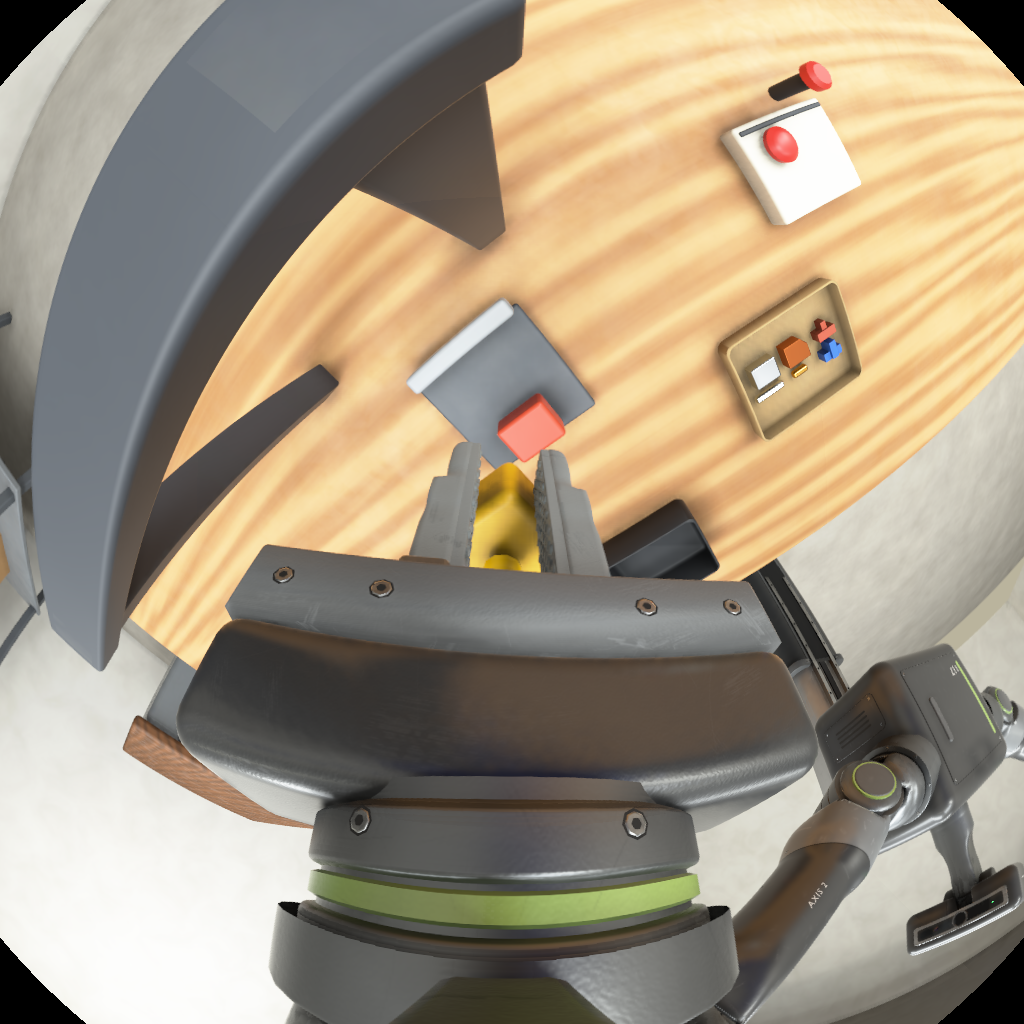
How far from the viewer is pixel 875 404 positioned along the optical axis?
0.35 metres

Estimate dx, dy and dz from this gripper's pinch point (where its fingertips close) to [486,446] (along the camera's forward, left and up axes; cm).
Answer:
(22.3, 2.3, 4.5)

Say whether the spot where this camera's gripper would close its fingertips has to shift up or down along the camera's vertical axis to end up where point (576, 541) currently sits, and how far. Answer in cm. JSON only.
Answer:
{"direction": "down", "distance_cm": 2.6}

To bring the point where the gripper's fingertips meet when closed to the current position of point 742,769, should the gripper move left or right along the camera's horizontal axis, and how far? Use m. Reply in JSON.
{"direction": "right", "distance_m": 0.037}

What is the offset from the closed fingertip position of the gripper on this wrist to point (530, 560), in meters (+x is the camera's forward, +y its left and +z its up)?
(0.008, -0.009, -0.039)

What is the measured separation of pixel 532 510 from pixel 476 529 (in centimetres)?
2.4

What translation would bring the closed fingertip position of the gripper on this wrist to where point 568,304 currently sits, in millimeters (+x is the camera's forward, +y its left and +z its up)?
(154, -51, 163)

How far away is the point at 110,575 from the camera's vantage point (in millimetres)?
66

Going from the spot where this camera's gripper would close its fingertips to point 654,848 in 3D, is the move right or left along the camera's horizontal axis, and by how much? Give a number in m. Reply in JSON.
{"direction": "right", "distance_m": 0.018}

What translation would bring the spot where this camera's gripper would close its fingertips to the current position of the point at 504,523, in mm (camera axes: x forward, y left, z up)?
(-3, 1, -23)

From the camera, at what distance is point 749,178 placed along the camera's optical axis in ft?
0.74

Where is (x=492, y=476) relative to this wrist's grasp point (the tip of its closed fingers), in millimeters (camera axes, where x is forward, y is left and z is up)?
(9, 7, -3)

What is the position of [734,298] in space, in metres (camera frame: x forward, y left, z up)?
(0.302, -0.211, 0.202)

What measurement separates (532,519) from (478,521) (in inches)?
0.85

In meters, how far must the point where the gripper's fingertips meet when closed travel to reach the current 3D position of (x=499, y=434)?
0.19

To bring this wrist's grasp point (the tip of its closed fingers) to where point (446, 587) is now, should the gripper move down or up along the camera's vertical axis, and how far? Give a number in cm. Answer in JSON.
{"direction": "down", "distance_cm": 3.2}

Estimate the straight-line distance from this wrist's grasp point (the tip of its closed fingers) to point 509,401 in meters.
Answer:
0.21

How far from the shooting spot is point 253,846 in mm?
2035

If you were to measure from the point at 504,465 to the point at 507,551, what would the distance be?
0.121 ft

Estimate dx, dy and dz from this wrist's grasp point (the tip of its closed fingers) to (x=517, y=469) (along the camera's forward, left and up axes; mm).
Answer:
(9, -4, 0)
